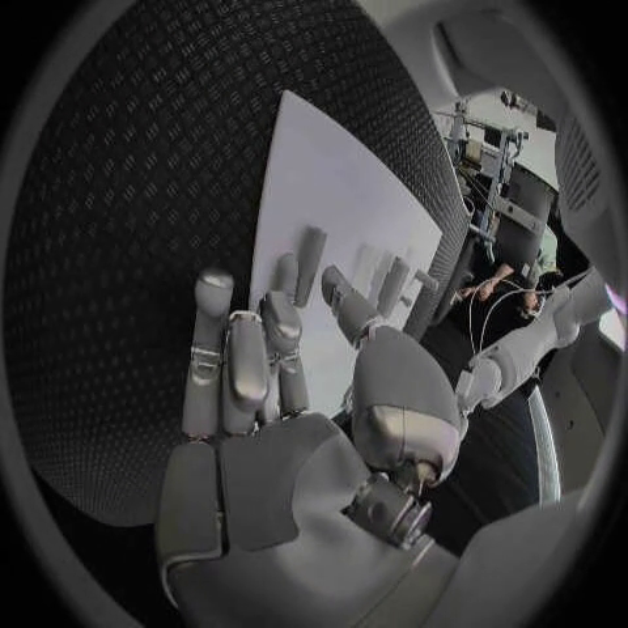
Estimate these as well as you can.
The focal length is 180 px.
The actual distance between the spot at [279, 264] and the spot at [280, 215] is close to 2.9 cm.
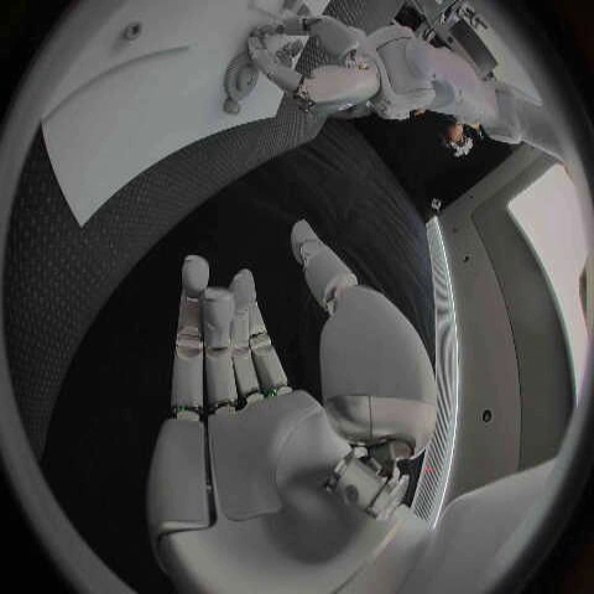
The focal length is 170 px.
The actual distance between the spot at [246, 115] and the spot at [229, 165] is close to 9.7 cm.
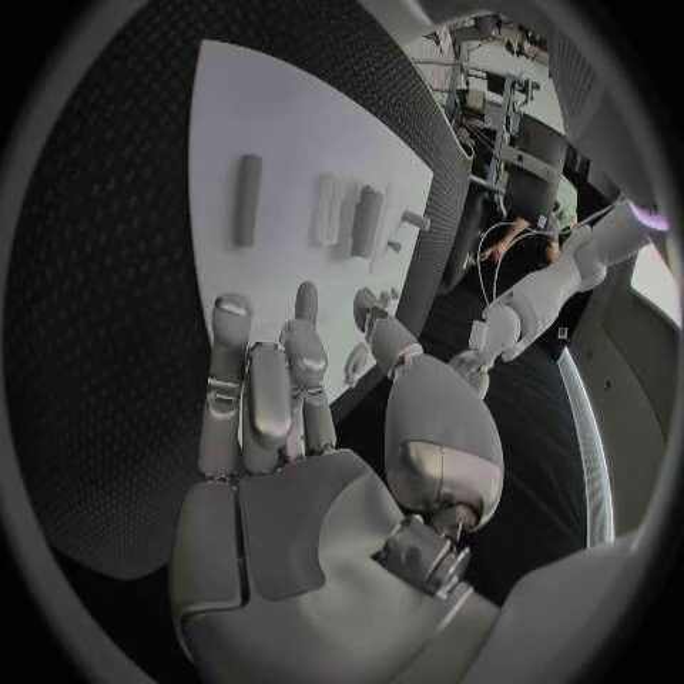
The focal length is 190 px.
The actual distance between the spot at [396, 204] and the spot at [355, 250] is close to 11.3 cm.
